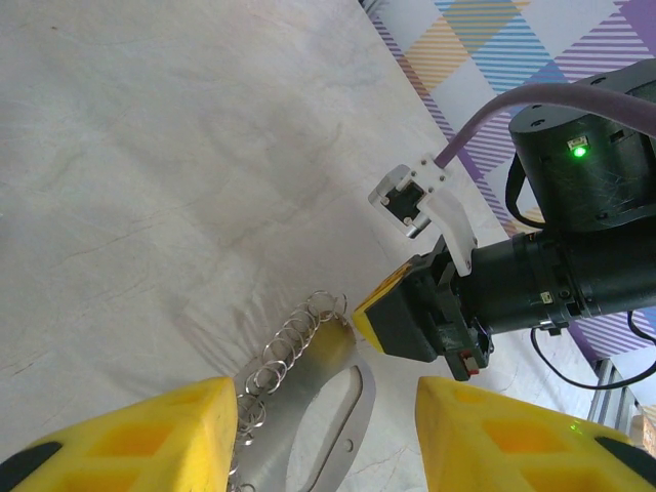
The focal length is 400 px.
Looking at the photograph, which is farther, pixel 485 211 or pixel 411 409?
pixel 485 211

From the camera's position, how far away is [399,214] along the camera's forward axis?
9.95 inches

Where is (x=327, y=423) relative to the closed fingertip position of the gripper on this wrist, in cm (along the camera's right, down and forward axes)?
(0.3, 8.7, 18.5)

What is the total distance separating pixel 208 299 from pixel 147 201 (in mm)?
79

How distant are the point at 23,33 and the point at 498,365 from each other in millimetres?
510

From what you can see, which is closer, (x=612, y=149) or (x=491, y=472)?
(x=491, y=472)

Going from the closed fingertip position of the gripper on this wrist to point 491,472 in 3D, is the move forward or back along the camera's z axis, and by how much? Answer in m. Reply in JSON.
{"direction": "back", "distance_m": 0.036}

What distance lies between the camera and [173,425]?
0.070 meters

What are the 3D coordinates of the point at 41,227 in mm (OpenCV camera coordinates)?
(-157, -11, 224)

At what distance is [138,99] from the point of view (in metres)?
0.303

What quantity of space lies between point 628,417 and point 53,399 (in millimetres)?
716

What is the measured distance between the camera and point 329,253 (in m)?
0.355

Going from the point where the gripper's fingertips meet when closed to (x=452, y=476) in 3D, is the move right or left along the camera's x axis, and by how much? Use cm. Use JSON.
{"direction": "right", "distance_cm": 2.2}

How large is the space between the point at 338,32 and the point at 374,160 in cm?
22.9

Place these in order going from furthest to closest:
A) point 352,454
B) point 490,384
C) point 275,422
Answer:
point 490,384, point 352,454, point 275,422

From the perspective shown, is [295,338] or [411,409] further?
[411,409]

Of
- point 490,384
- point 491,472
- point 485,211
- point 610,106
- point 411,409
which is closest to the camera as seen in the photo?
point 491,472

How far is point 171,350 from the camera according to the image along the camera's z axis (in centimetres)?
23.7

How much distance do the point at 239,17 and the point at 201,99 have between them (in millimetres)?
154

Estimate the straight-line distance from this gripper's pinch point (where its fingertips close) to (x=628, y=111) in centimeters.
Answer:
11.9

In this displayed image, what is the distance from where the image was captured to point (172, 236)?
10.63 inches

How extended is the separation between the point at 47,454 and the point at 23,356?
6.62 inches

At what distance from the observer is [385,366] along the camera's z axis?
33.5 centimetres

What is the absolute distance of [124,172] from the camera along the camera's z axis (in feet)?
0.883

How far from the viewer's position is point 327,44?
0.532m

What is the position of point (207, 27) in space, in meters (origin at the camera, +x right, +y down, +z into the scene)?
(-0.113, -0.217, 0.393)

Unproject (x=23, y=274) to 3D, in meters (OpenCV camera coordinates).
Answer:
(-0.156, 0.014, 0.208)
